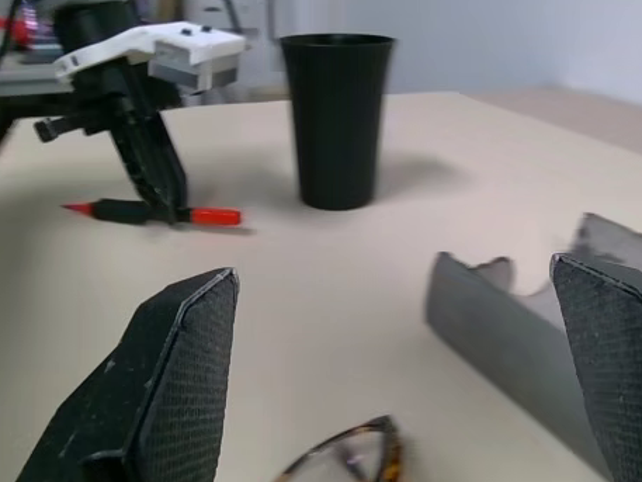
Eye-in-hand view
- deeper of point (545, 238) and point (569, 450): point (545, 238)
- point (13, 156) ↔ point (103, 242) distance: 23.5 cm
- point (594, 235) → point (569, 450) length: 13.1 cm
